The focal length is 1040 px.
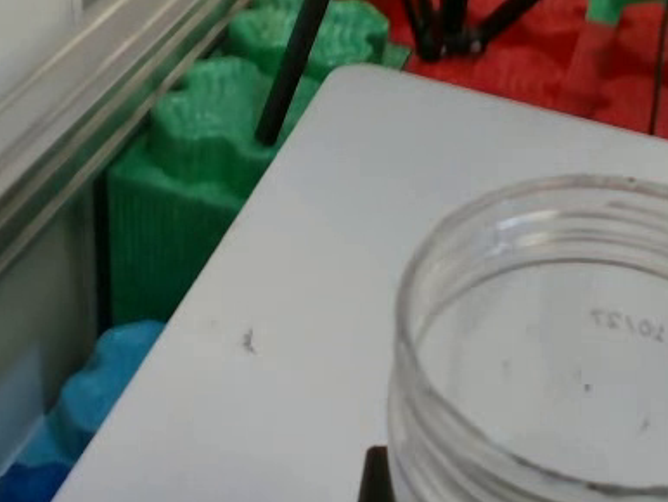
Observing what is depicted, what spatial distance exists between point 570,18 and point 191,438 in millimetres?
657

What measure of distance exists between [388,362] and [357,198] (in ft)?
0.448

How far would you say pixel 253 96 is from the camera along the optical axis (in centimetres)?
78.0

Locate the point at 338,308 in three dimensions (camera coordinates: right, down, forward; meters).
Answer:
(0.002, 0.029, 0.520)

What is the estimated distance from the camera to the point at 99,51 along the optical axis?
720 mm

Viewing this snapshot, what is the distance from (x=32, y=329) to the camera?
2.830ft

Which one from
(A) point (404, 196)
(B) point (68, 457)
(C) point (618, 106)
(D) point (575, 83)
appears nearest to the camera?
(A) point (404, 196)

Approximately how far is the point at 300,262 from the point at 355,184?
0.278 feet

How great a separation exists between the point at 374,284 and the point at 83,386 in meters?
0.284

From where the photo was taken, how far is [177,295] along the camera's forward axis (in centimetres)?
79.9

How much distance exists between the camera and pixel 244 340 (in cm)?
49.3

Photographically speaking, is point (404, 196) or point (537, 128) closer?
point (404, 196)

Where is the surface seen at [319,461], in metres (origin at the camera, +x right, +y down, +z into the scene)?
(-0.006, 0.089, 0.439)

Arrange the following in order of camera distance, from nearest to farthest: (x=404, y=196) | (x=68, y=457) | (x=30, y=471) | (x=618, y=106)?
(x=404, y=196) → (x=30, y=471) → (x=68, y=457) → (x=618, y=106)

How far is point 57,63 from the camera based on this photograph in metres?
0.699

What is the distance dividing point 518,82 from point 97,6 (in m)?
0.329

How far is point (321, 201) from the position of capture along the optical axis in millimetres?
593

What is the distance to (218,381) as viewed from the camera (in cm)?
46.9

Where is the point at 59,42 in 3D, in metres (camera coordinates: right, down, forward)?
(-0.184, -0.140, 0.725)

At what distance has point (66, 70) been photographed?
692 mm

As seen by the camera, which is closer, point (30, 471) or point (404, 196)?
point (404, 196)

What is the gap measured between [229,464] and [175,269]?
0.369 metres
